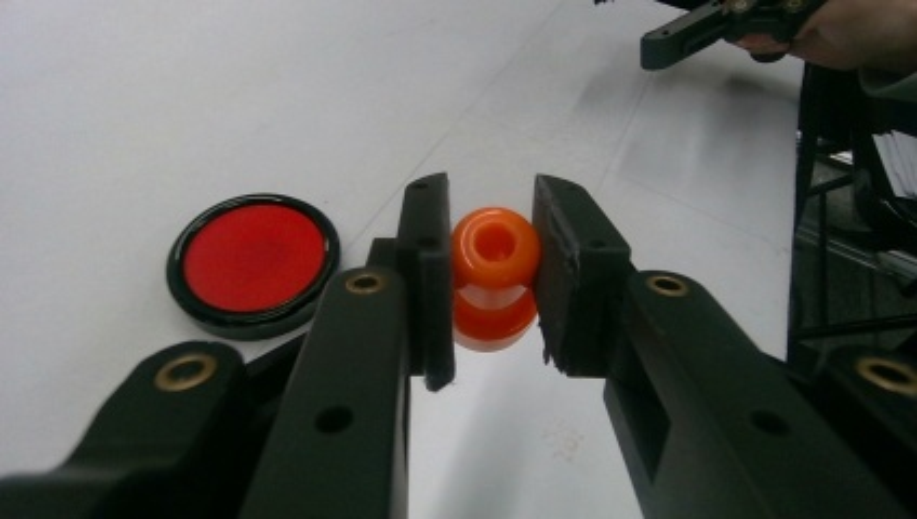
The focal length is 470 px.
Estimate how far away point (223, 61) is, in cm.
28.9
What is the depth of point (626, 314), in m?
0.078
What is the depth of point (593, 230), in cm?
8.7
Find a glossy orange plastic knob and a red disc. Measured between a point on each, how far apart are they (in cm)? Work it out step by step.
Glossy orange plastic knob: pixel (494, 238), depth ≈ 10.5 cm
Red disc: pixel (256, 249), depth ≈ 19.6 cm
Offset in the image plane ≈ 9.3 cm
Depth offset = 19.6 - 10.5 = 9.1 cm
Total distance = √(offset in the image plane² + depth offset²) = √(9.3² + 9.1²) = 13.0 cm
